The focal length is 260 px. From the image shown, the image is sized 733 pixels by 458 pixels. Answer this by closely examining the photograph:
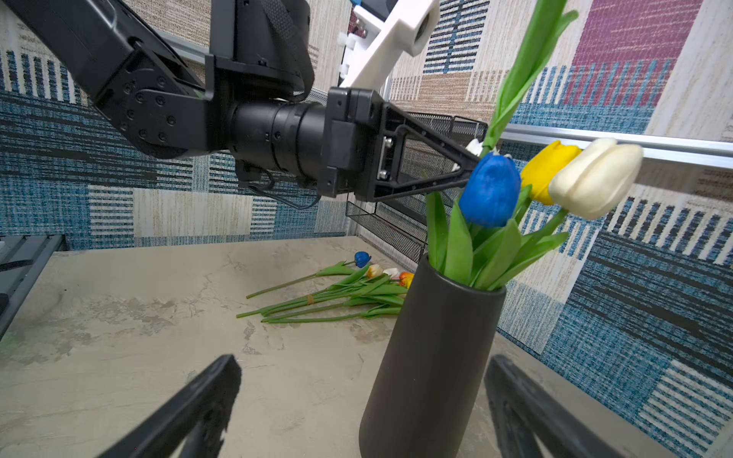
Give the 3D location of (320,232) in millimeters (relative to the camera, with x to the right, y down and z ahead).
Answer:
(-149, 23, 904)

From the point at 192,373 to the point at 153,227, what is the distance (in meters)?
0.449

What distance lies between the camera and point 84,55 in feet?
0.586

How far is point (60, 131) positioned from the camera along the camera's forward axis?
0.484 meters

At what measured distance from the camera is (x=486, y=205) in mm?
160

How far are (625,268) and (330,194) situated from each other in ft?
1.775

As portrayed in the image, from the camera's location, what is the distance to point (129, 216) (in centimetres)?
58.2

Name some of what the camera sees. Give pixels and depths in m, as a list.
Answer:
- blue tulip (491, 190): 0.158 m

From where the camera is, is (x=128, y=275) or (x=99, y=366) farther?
(x=128, y=275)

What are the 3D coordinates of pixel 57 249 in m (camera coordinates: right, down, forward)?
(-0.592, 0.043, 0.498)

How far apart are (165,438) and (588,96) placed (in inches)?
25.82

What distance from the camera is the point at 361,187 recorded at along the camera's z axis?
190 millimetres

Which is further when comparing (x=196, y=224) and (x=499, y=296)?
(x=196, y=224)

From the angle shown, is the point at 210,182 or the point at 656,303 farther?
the point at 210,182

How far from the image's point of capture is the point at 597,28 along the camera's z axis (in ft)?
1.454

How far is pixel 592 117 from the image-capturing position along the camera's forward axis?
1.495ft

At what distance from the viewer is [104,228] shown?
56.4 cm

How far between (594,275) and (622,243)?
2.62 inches
